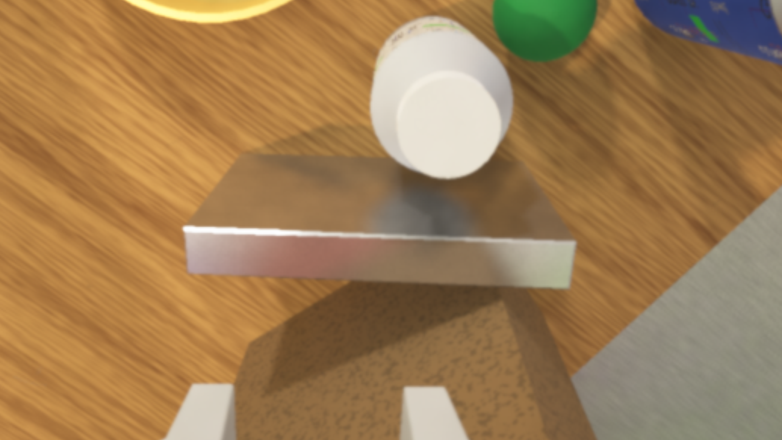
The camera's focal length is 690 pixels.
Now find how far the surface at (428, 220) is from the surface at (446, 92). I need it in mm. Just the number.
56
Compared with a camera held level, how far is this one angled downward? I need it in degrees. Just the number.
70
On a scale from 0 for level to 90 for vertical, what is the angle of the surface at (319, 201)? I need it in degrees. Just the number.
90
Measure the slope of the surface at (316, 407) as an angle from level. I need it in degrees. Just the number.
90
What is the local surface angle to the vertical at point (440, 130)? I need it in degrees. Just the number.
90
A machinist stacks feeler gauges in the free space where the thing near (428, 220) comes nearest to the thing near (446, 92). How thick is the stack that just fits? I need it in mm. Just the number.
15
